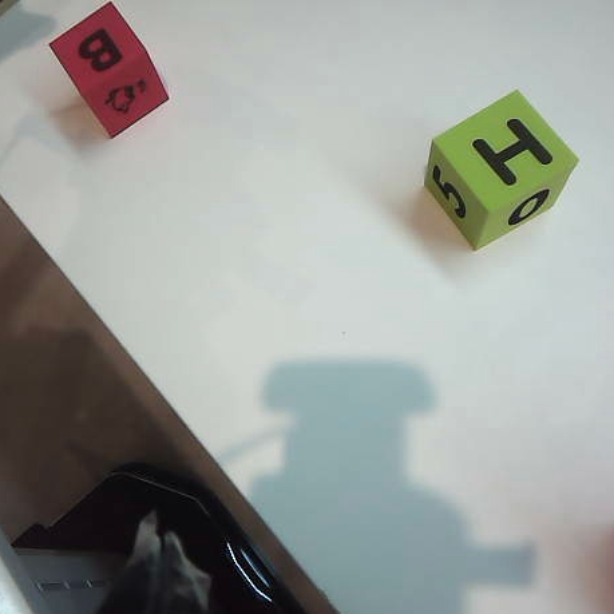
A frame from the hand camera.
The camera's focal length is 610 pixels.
Operator: If you crop this photo a little at a time from the top edge, which of the red block near (100, 54) or the green block near (499, 167) gets cut off first?
A) the green block
B) the red block
Robot: B
Operator: Rejecting the object shown higher in the frame, which of the green block near (499, 167) or the red block near (100, 54) would be chosen?
A) the green block
B) the red block
Robot: A
Operator: After mirroring the image left-to-right, on which side of the gripper, right or left, would the red block near (100, 54) sit?
A) left
B) right
Robot: B
Operator: Pushing it toward the image centre, which direction does the green block near (499, 167) go: right or left?
A) left
B) right
Robot: A
Operator: In this frame rotated by 180 degrees, is the green block near (499, 167) to the right or left of the red block near (100, 54)?
A) right
B) left
Robot: B
